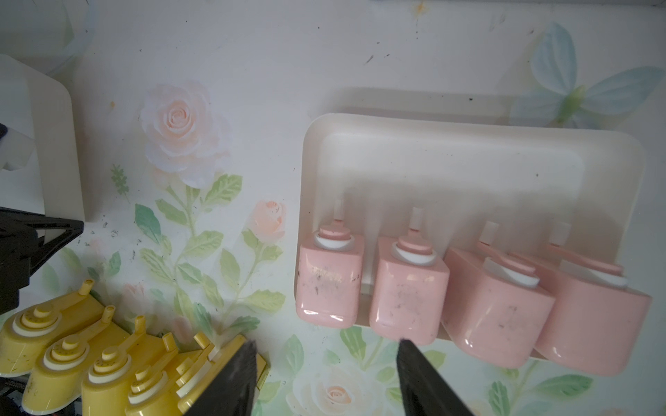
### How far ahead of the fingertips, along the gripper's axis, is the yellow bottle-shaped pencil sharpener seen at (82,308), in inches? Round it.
6 in forward.

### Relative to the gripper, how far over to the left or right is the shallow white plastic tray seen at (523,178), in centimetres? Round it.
From here, 19 cm right.

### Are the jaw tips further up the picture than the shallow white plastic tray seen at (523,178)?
No.

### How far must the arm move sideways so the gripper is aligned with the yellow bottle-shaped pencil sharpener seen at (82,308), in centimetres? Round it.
From here, 33 cm left.

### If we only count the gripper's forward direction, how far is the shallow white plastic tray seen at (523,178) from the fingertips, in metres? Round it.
0.16 m forward.

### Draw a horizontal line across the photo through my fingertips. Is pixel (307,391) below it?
Yes.

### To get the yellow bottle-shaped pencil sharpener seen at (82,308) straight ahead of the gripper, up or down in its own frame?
Go down.

